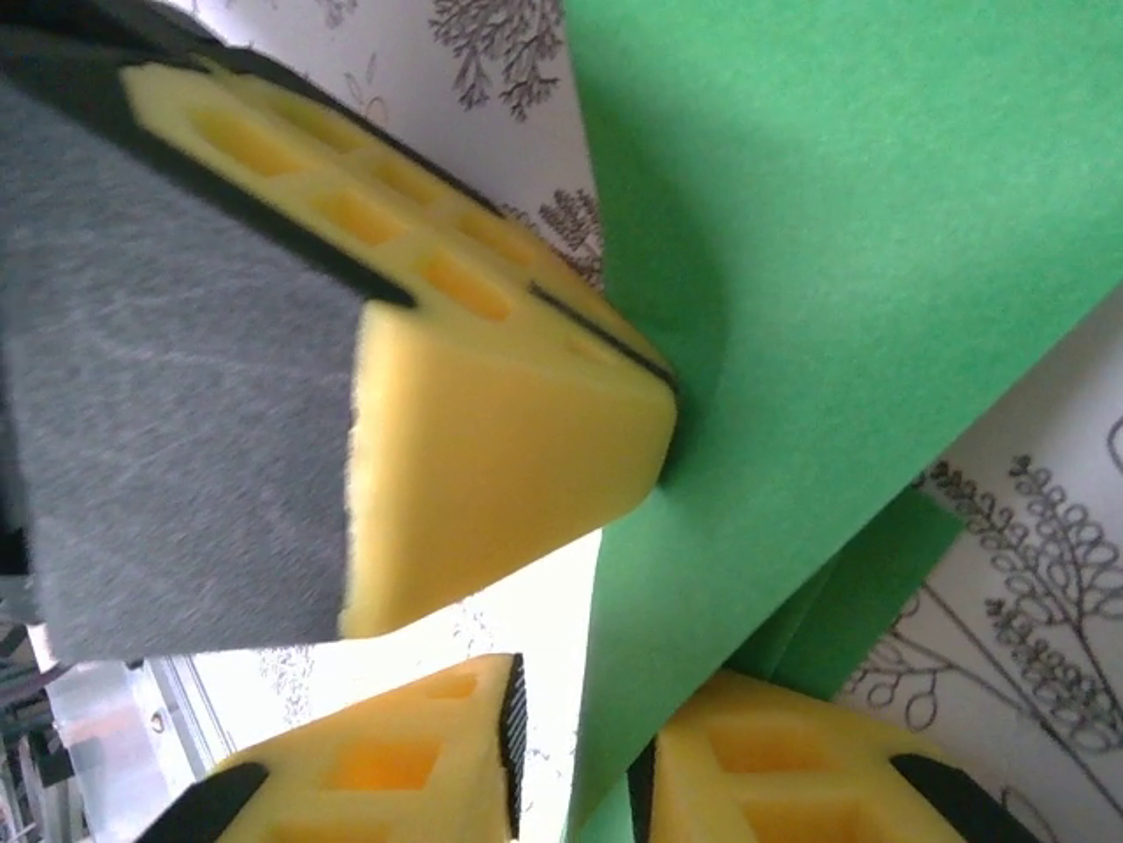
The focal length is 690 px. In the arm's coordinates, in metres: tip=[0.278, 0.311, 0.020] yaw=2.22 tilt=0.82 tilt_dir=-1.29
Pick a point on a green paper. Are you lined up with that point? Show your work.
Green paper: at (864, 194)
Going straight down, the gripper lands at: (575, 682)
Error right in the picture ≈ 0.033 m
Error up in the picture ≈ 0.062 m
Picture right, in the arm's axes = (cos(yaw), sin(yaw)) = (cos(2.22), sin(2.22)) = (-0.605, 0.797)
Picture up, in the arm's axes = (-sin(yaw), cos(yaw)) = (-0.797, -0.605)
Move = error right * picture right + error up * picture up = 0.033 * (-0.605, 0.797) + 0.062 * (-0.797, -0.605) = (-0.069, -0.011) m
Goal = tip + move = (0.278, 0.311) + (-0.069, -0.011) = (0.209, 0.300) m
Distance to move = sqrt((-0.069)^2 + (-0.011)^2) = 0.070 m
Lined up (within 0.02 m)? 0.070 >= 0.02, so no
